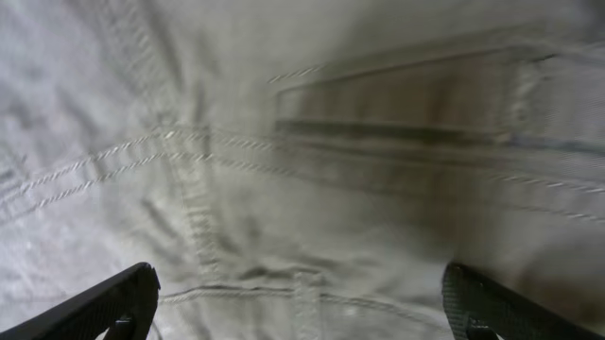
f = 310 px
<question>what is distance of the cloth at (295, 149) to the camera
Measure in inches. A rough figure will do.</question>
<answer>4 inches</answer>
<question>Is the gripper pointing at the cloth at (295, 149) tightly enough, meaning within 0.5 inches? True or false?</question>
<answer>false</answer>
